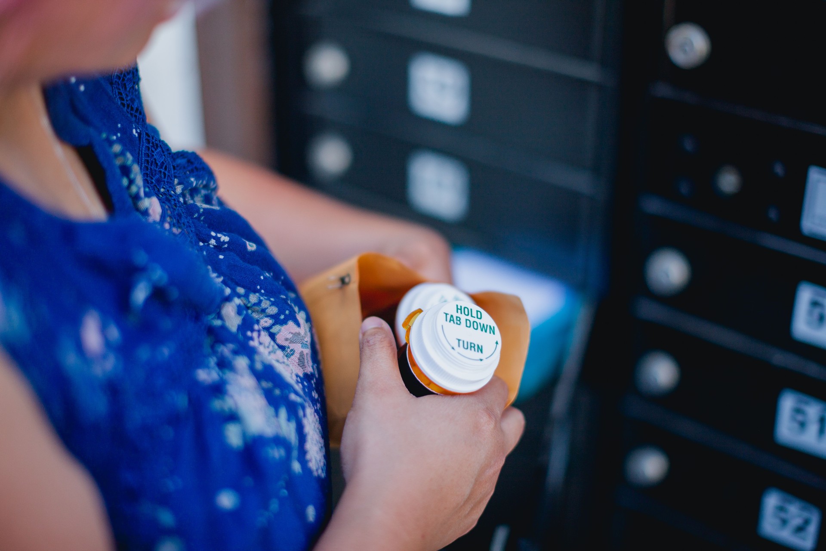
farthest of the prescription pill bottle at pixel (448,348) and the yellow padded envelope: The yellow padded envelope
the prescription pill bottle at pixel (448,348) width (real): 0.044 m
real distance the prescription pill bottle at pixel (448,348) to the yellow padded envelope at pixel (381,299): 0.094 m
